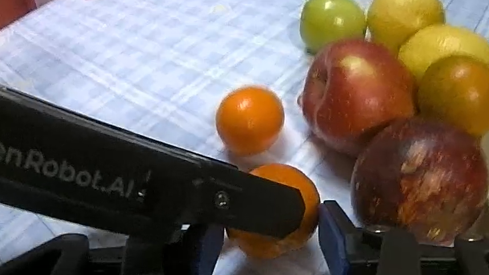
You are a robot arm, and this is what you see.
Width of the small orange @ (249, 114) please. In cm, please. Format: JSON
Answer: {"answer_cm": 3.5}
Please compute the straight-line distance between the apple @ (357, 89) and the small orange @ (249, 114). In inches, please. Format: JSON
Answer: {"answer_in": 2.2}
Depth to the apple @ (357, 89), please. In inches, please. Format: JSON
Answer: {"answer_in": 7.7}
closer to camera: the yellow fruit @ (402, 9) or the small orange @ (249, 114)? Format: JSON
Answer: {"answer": "small orange"}
